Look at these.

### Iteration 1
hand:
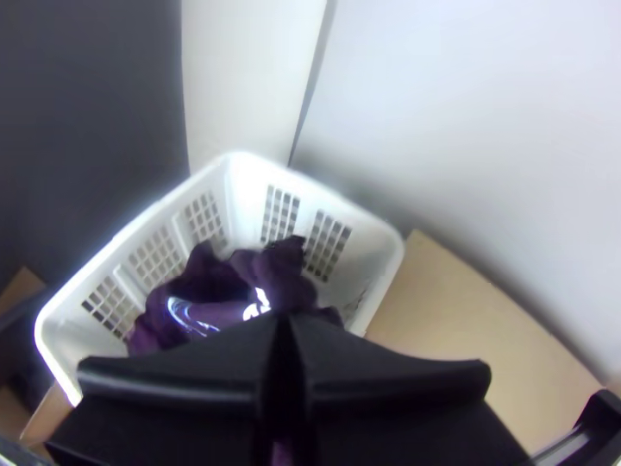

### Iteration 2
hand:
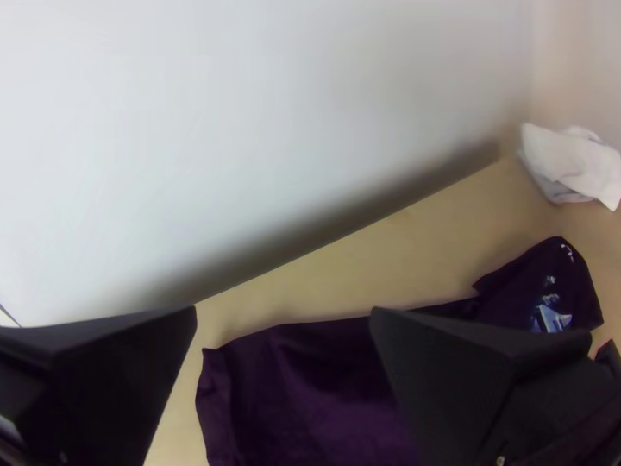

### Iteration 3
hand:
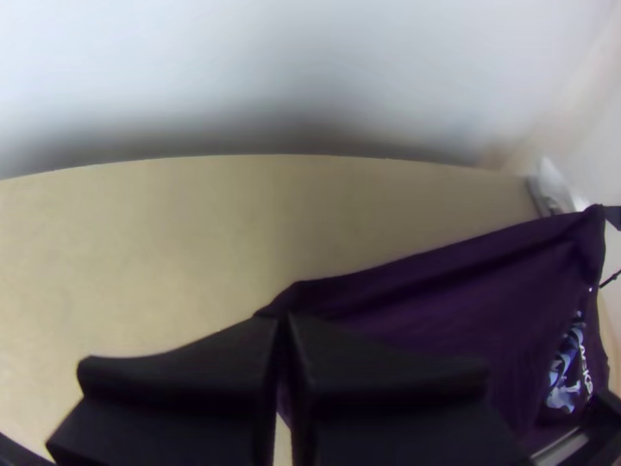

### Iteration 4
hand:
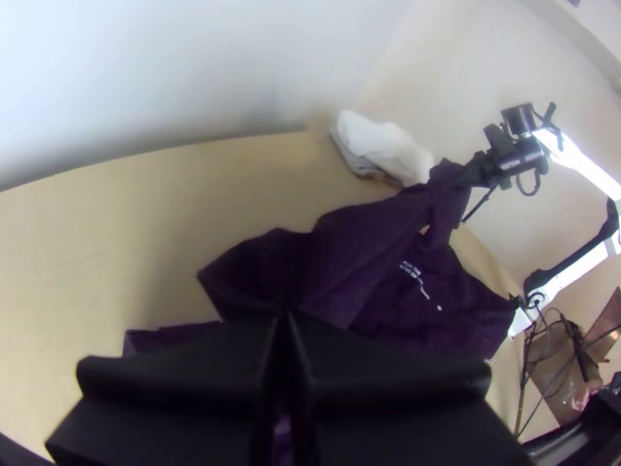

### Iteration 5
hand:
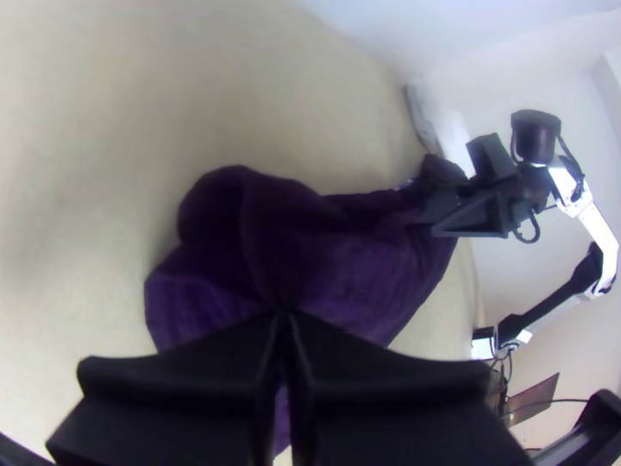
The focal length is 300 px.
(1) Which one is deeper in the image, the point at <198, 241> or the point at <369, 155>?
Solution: The point at <369, 155>.
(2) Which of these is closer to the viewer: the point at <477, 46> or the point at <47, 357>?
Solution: The point at <47, 357>.
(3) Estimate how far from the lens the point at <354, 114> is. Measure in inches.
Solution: ~13.4 in.
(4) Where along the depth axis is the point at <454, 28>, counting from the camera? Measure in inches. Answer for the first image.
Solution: ~18.2 in.
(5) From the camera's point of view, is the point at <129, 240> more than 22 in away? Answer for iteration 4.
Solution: No.
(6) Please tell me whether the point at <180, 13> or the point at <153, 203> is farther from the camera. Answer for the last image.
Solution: The point at <180, 13>.
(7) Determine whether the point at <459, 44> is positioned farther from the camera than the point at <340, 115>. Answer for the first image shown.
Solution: No.
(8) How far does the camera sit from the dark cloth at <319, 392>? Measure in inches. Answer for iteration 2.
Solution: ~12.3 in.
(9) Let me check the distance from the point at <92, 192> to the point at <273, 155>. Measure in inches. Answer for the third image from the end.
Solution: ~6.1 in.
